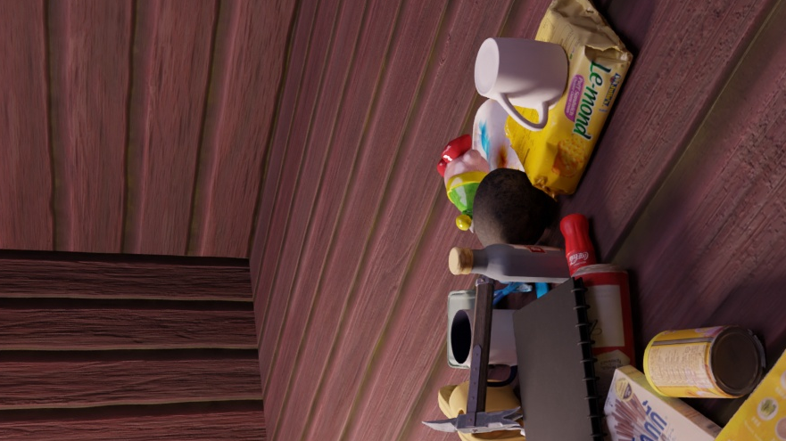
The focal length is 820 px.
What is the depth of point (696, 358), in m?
0.750
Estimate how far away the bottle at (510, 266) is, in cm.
105.6
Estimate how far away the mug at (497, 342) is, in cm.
117.5
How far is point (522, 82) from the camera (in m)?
0.938
